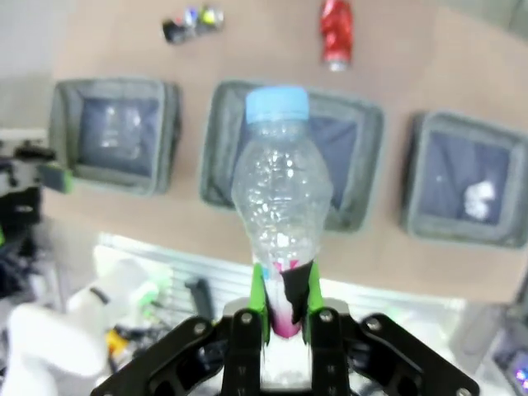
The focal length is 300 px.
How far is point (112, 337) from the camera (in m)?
0.812
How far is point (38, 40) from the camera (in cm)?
144.7
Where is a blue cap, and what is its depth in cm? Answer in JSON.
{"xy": [270, 103], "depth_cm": 13.3}
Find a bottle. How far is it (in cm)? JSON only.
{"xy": [283, 187], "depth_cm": 13.0}
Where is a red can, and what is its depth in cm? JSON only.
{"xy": [336, 14], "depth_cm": 44.1}
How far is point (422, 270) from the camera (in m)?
0.546
